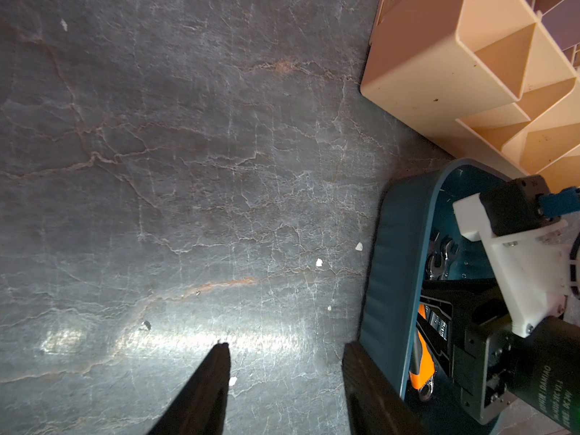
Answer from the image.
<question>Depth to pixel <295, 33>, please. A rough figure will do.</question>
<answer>0.21 metres</answer>
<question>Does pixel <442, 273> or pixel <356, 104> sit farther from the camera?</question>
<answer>pixel <442, 273></answer>
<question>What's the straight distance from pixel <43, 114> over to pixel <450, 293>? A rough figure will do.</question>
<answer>0.31 metres</answer>
